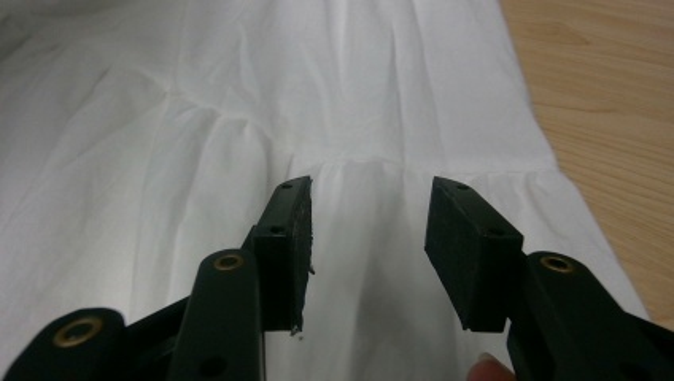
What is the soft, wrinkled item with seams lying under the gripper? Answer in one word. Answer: Fabric
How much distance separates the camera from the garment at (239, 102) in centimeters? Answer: approximately 19.2 centimeters
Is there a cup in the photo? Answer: No, there is no cup in view.
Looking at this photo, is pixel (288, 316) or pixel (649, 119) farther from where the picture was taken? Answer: pixel (649, 119)
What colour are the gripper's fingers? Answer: Black
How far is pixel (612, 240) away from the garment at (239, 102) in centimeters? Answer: approximately 19.5 centimeters
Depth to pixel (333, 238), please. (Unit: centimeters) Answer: approximately 14.8 centimeters
